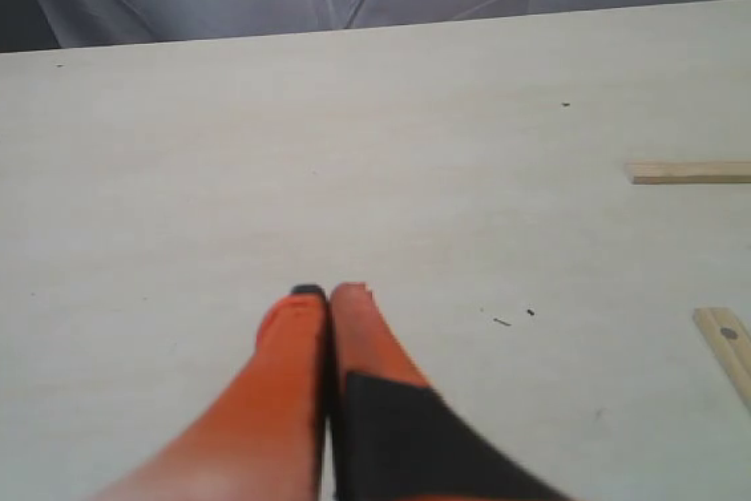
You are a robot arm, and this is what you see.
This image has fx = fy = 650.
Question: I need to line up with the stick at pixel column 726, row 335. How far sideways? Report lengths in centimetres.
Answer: Right by 20.1 cm.

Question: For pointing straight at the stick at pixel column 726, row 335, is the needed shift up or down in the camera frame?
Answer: Down.

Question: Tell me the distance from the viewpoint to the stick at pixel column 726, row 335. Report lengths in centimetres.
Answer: 33.3 cm.

